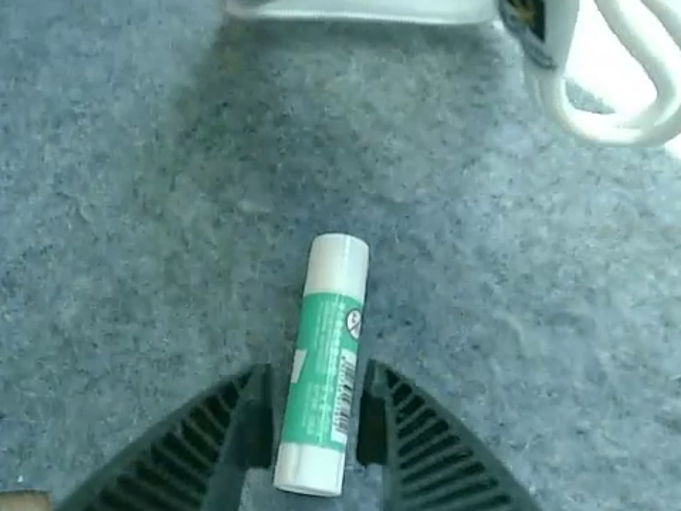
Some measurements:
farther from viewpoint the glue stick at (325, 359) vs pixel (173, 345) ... pixel (173, 345)
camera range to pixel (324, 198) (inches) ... 9.5
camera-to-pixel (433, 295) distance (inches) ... 8.5
